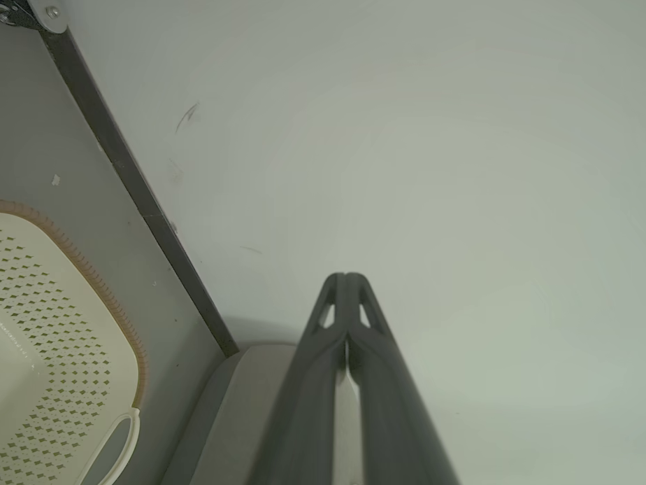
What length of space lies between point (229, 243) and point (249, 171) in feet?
0.55

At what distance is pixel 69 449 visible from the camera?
38.5 cm

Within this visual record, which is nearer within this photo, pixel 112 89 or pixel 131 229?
pixel 112 89

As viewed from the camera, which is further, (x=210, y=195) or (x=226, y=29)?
(x=210, y=195)

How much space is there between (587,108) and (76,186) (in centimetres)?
75.5

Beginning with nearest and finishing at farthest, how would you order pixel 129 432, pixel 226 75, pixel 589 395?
1. pixel 129 432
2. pixel 226 75
3. pixel 589 395

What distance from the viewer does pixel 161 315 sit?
0.72 metres

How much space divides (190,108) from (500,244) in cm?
55.3

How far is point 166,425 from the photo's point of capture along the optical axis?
0.69 metres

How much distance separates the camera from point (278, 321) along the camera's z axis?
0.80m

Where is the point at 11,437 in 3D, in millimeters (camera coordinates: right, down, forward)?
(-354, 222, 400)

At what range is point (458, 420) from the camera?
2.680ft

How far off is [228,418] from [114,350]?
0.28m

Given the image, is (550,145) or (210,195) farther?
(210,195)

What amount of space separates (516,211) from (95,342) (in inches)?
24.50

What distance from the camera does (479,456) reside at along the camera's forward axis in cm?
86.1

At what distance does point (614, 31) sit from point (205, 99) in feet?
1.78

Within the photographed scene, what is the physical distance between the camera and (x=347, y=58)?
1.473 feet

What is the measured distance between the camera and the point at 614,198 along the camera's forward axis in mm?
491

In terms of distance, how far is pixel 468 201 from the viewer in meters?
0.54

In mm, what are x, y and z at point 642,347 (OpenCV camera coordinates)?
(657, 217, 639)

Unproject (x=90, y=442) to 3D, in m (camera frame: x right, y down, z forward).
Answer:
(-0.256, 0.220, 0.390)

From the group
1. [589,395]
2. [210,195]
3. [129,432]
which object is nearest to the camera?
[129,432]
